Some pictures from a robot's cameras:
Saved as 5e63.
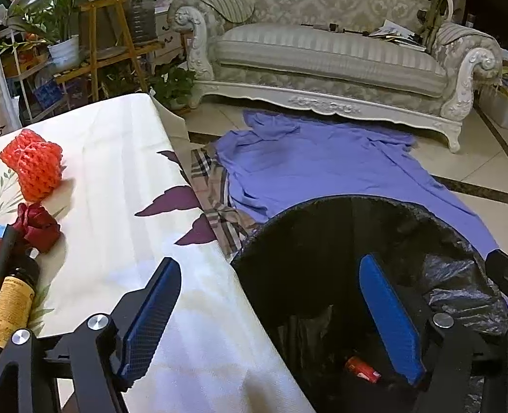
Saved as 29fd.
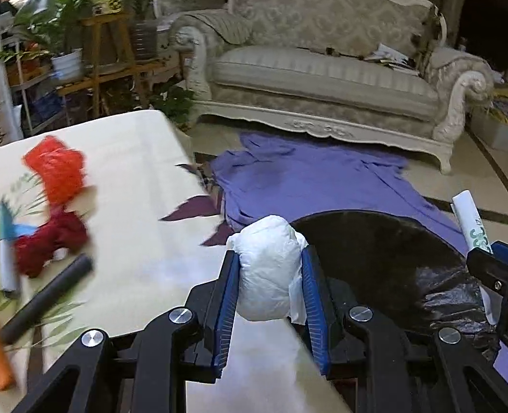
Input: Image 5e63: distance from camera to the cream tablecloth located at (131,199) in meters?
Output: roughly 0.216 meters
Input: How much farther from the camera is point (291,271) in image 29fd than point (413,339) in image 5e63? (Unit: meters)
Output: 0.046 meters
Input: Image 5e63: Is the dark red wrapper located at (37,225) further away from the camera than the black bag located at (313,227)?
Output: no
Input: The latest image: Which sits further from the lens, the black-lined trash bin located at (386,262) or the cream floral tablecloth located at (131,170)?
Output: the black-lined trash bin
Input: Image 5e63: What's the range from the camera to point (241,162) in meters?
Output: roughly 1.294 meters
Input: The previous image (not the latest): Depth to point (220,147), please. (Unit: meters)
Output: roughly 1.392 meters
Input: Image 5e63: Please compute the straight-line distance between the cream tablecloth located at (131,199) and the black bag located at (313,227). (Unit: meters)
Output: roughly 0.191 meters
